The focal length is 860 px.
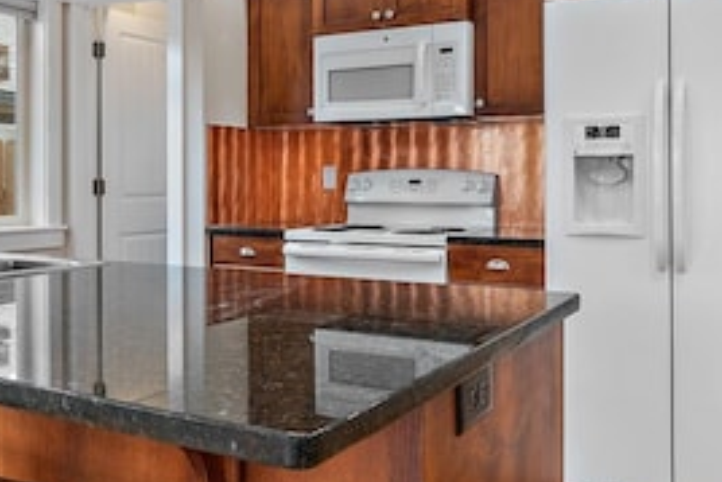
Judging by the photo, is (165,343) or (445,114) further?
(445,114)

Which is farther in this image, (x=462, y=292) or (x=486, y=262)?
(x=486, y=262)

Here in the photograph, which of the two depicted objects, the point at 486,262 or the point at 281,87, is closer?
the point at 486,262

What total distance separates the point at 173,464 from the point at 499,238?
95.7 inches

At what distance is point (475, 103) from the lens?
3799mm

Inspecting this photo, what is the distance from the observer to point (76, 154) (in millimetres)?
4547

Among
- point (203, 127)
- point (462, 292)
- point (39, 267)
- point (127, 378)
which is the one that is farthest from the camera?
point (203, 127)

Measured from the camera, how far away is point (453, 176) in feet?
13.5

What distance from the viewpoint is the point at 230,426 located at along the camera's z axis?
82 centimetres

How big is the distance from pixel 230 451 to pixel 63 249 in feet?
13.2

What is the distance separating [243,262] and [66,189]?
3.89ft

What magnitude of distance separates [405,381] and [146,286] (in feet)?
3.31

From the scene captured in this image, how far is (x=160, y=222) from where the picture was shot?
5.01 meters

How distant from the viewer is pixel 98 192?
4.65 metres

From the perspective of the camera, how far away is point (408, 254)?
11.8 ft

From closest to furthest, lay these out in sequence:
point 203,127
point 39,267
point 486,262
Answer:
point 39,267, point 486,262, point 203,127

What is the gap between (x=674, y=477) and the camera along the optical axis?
3.01 meters

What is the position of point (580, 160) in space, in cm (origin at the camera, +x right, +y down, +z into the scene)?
(77, -29, 313)

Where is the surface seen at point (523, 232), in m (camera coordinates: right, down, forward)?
(0.72, -0.04, 3.96)

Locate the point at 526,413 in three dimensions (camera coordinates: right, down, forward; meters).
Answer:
(0.27, 0.28, 1.48)

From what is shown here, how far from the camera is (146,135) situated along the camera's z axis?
4.93 meters

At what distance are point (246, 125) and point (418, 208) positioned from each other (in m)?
1.00

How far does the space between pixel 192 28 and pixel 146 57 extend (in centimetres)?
96
